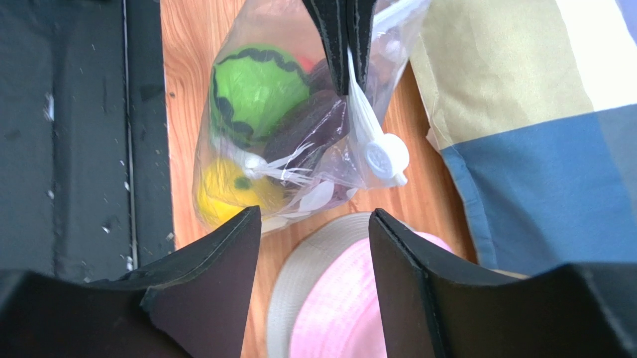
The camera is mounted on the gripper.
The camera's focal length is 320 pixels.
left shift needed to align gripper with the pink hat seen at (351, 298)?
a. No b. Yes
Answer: a
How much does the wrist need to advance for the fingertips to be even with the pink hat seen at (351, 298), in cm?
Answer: 1.8 cm.
